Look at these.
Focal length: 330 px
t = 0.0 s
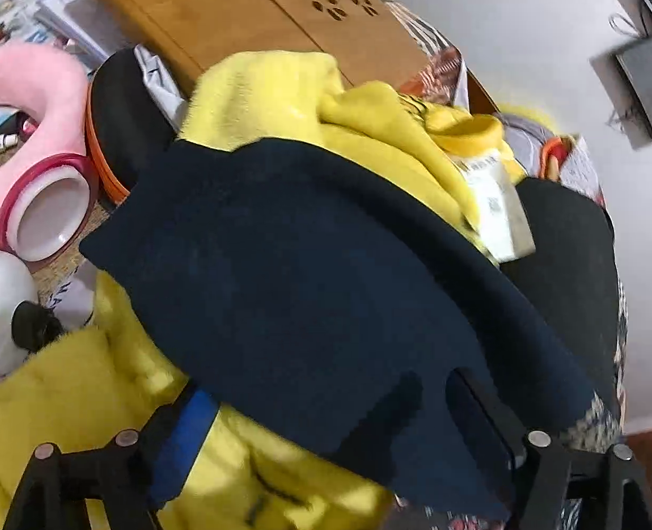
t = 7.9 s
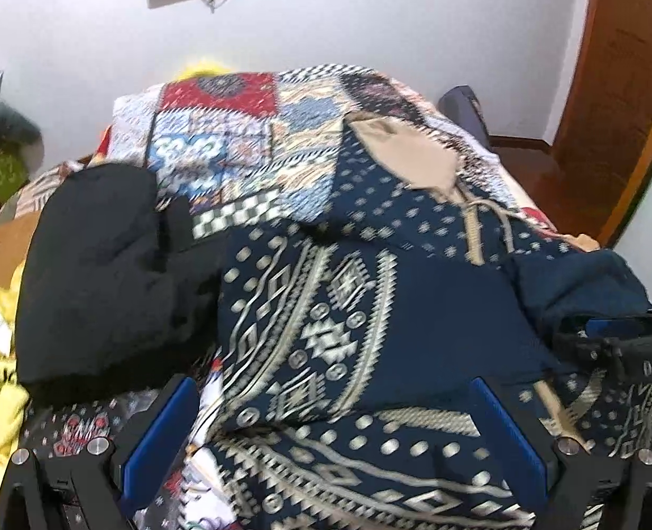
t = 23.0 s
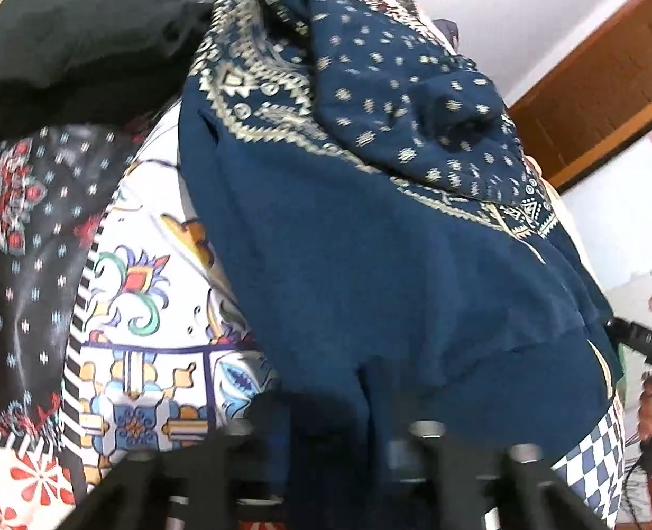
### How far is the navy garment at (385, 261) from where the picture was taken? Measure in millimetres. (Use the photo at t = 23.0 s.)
roughly 153 mm

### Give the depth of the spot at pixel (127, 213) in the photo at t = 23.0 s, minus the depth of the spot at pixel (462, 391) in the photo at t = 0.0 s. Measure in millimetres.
61 mm

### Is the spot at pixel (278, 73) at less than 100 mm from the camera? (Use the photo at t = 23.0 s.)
no

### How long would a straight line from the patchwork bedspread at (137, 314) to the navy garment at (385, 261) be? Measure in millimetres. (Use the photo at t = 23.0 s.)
roughly 122 mm

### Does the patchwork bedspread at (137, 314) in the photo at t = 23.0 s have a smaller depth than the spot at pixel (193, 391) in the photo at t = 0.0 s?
no

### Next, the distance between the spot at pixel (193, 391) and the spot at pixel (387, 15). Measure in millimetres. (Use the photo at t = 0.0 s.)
roughly 551 mm

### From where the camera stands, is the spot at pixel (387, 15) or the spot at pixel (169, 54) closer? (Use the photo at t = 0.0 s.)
the spot at pixel (169, 54)

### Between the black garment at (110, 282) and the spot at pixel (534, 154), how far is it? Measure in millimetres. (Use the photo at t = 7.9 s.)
roughly 2246 mm

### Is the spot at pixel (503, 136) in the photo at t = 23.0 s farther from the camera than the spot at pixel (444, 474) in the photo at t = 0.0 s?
yes

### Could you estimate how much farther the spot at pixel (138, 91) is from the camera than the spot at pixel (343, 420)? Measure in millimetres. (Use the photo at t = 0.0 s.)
roughly 109 mm

